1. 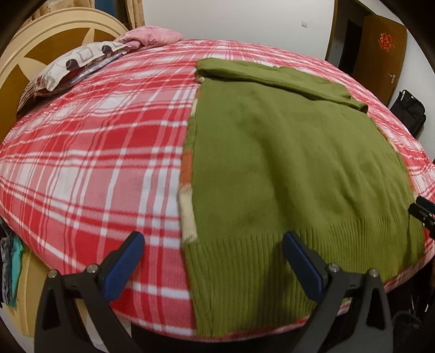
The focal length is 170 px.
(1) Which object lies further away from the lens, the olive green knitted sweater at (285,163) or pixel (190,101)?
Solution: Pixel (190,101), by depth.
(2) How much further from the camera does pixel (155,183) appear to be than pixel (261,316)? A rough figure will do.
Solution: Roughly 5 centimeters.
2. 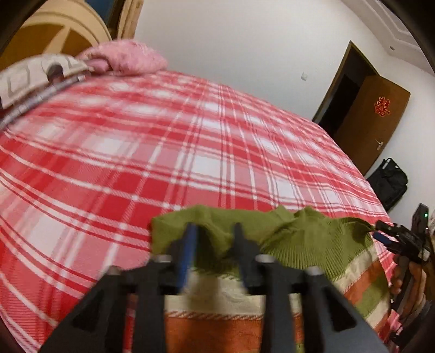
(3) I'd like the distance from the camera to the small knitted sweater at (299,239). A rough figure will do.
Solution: 19 centimeters from the camera.
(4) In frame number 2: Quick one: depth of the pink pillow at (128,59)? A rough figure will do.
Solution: The camera is 53 centimeters from the pink pillow at (128,59).
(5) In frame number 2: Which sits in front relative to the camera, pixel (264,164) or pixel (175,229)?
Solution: The nearer one is pixel (175,229).
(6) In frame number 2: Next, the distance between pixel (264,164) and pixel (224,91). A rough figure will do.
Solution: That's roughly 63 centimeters.
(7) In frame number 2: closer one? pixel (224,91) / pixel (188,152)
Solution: Pixel (188,152), I think.
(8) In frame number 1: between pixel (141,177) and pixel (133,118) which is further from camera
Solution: Pixel (133,118) is the more distant one.
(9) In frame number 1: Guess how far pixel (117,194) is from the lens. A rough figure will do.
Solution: Close to 13 centimeters.
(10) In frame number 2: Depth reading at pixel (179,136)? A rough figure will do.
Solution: I'd estimate 29 centimeters.
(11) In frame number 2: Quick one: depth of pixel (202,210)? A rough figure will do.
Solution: Somewhere near 19 centimeters.
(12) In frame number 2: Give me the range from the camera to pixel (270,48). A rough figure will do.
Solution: Roughly 130 centimeters from the viewpoint.
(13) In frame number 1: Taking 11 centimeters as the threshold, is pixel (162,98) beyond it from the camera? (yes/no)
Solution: yes
